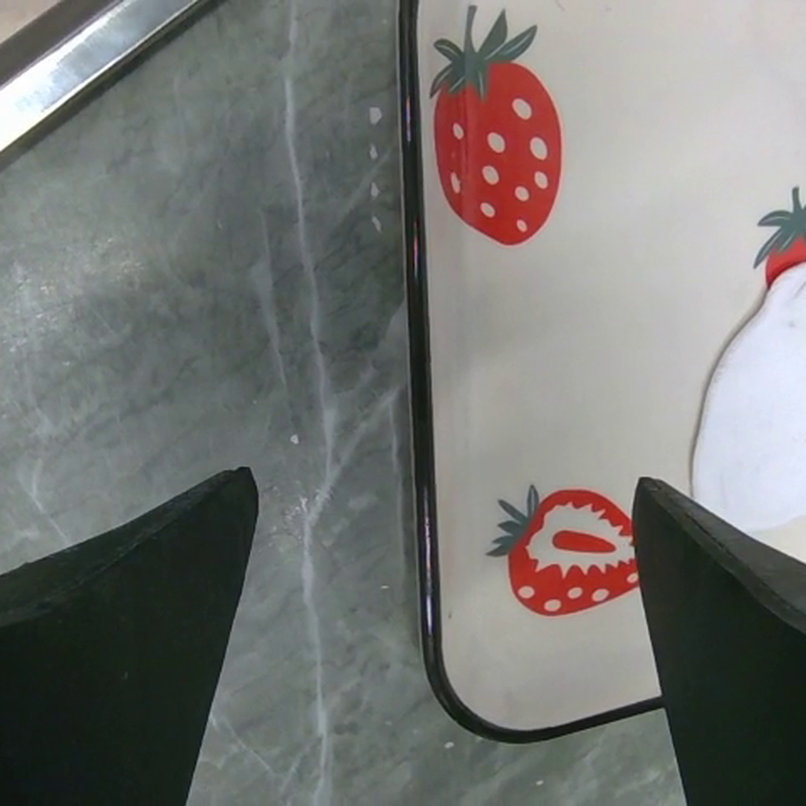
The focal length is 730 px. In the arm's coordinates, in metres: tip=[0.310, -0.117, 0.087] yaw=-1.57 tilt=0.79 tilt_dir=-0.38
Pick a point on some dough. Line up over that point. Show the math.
Dough: pixel (805, 405)
Where the gripper would land: (365, 425)
Gap right in the picture ≈ 0.162 m
Gap up in the picture ≈ 0.000 m
Picture right, in the arm's axes = (cos(yaw), sin(yaw)) = (cos(-1.57), sin(-1.57)) = (0.001, -1.000)
Picture up, in the arm's axes = (-sin(yaw), cos(yaw)) = (1.000, 0.001)
Move = gap right × picture right + gap up × picture up = 0.162 × (0.001, -1.000) + 0.000 × (1.000, 0.001) = (0.000, -0.162) m
New position = tip + move = (0.310, -0.117) + (0.000, -0.162) = (0.310, -0.279) m
Distance to move = √(0.000² + (-0.162)²) = 0.162 m
Lined up already (within 0.02 m)? 0.162 ≥ 0.02, so no
